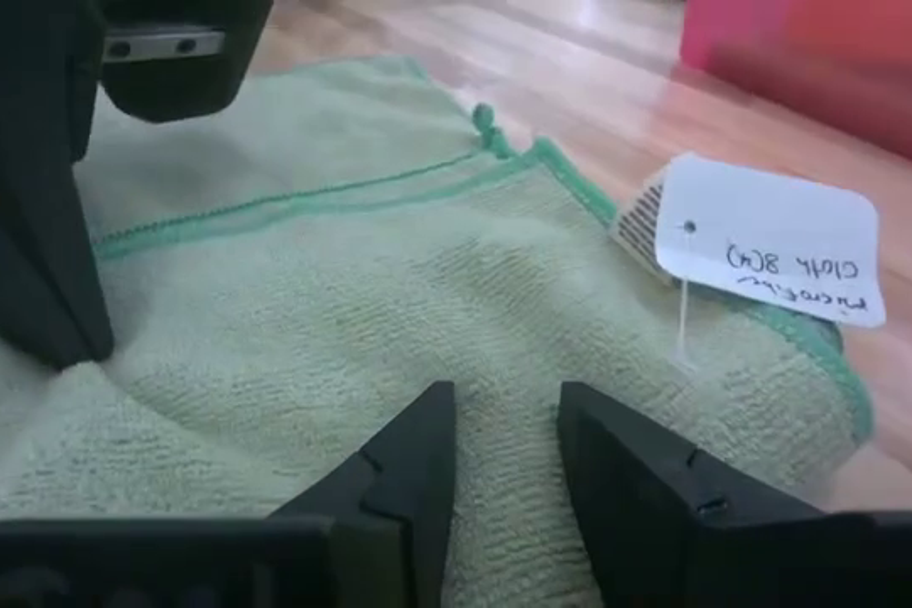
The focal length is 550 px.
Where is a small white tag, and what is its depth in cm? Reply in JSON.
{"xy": [767, 235], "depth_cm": 13.2}
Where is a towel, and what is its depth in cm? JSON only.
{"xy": [309, 298], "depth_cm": 13.3}
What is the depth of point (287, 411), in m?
0.11
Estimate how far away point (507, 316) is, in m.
0.13
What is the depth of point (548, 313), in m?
0.13
